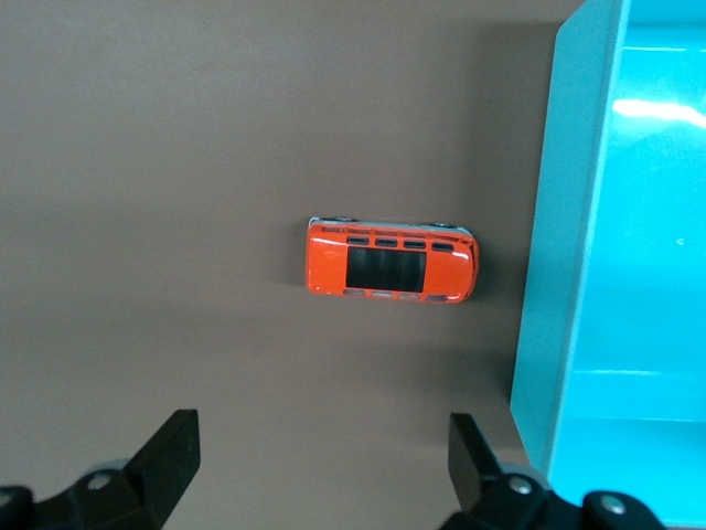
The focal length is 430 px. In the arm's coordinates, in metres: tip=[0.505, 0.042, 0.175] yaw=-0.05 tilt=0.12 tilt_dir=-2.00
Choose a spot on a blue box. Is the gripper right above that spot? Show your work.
Blue box: pixel (609, 387)
Where the gripper would land: (349, 292)
Gap right in the picture ≈ 0.214 m
Gap up in the picture ≈ -0.083 m
Picture right, in the arm's axes = (cos(yaw), sin(yaw)) = (cos(-0.05), sin(-0.05)) = (0.999, -0.050)
Picture up, in the arm's axes = (-sin(yaw), cos(yaw)) = (0.050, 0.999)
Move = gap right × picture right + gap up × picture up = 0.214 × (0.999, -0.050) + (-0.083) × (0.050, 0.999) = (0.210, -0.094) m
New position = tip + move = (0.505, 0.042) + (0.210, -0.094) = (0.715, -0.052) m
Length of the move = √(0.210² + (-0.094)²) = 0.230 m
Lined up (within 0.02 m)? 0.230 ≥ 0.02, so no
